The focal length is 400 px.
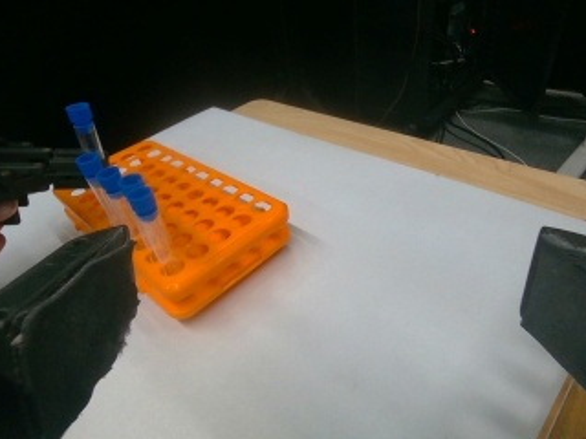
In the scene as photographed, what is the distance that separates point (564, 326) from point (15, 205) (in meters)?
0.33

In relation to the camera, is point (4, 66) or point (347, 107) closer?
point (4, 66)

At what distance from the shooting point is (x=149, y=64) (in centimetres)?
118.4

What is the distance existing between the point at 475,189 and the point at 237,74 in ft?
4.29

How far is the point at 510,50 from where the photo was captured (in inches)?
66.15

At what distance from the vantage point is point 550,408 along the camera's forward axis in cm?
22.8

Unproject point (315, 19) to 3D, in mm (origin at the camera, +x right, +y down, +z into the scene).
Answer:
(86, -757, 1497)

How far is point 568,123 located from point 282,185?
5.788 feet

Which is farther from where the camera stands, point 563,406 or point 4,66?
point 4,66

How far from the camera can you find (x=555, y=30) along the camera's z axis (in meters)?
1.33

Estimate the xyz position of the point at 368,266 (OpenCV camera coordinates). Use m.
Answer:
(0.063, 0.039, 0.333)

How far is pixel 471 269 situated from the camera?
1.039 feet

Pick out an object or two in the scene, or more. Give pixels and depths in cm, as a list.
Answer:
- orange rack [215, 214]: 33.6 cm

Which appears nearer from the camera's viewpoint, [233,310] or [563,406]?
[563,406]

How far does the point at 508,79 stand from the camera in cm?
170.3

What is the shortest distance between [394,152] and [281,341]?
12.43 inches

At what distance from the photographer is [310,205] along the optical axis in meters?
0.41

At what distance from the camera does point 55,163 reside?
0.29m
